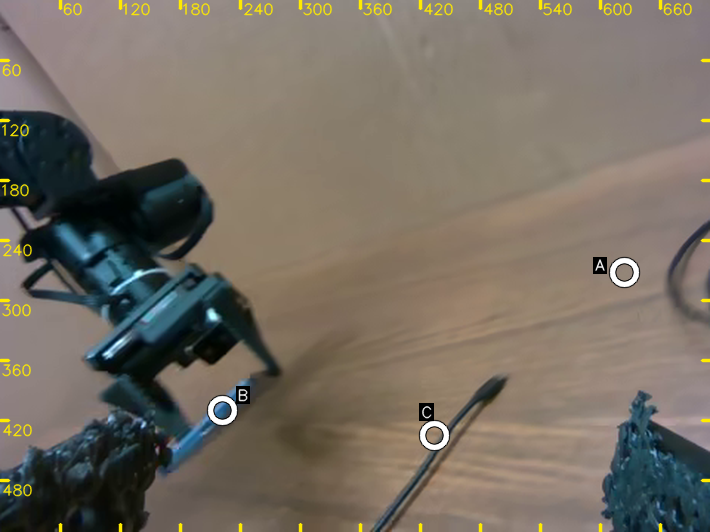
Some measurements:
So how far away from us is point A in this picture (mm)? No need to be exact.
The camera is separated from point A by 381 mm.
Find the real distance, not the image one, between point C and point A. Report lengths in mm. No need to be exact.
In the real scene, point C and point A are separated by 205 mm, point to point.
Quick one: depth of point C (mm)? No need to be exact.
Point C appears at a camera distance of 354 mm.
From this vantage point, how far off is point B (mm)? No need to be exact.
In camera coordinates, point B has a depth of 286 mm.
